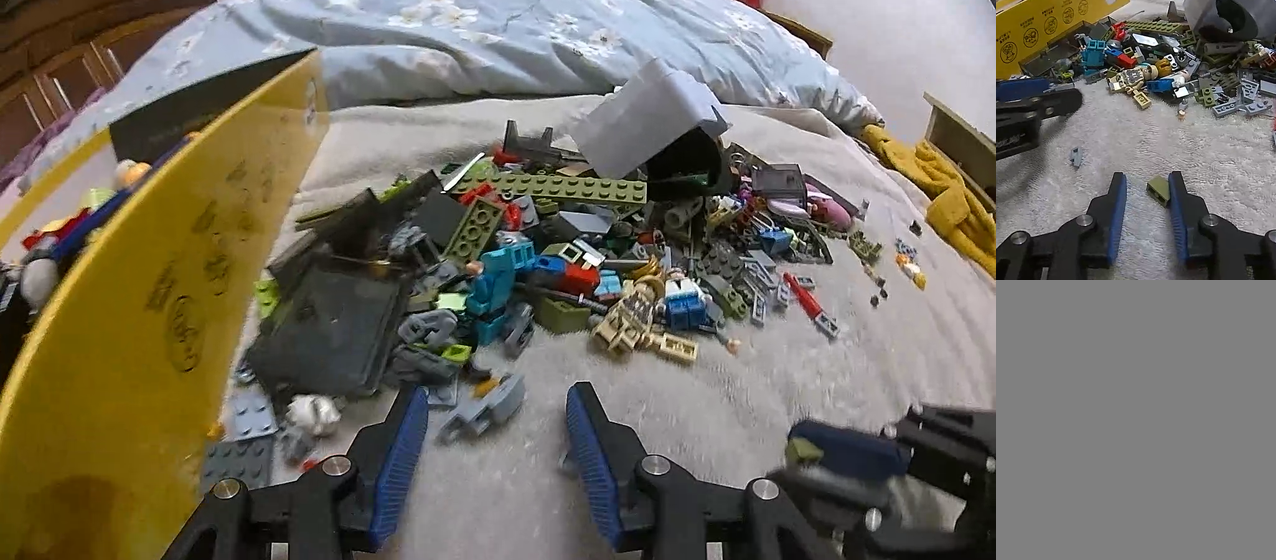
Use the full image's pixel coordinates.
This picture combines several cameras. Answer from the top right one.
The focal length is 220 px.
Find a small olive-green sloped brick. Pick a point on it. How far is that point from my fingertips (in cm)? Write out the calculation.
Where the fingertips would meet: at (1147, 181), depth ≈ 12.9 cm
Small olive-green sloped brick: at (1159, 191), depth ≈ 11.0 cm
Forward = object depth - fingertip depth = 11.0 - 12.9 = -1.9 cm
Right of the fingertips ≈ 0.6 cm
Down from the fingertips ≈ 0.0 cm
Distance = √(forward² + right² + down²) = √((-1.9)² + 0.6² + 0.0²) = 2.0 cm
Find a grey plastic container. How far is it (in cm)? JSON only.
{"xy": [1237, 2], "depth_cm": 16.1}
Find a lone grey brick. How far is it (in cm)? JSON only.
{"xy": [1076, 156], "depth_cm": 13.6}
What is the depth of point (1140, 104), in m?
0.163
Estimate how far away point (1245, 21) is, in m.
0.163
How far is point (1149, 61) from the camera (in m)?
0.197
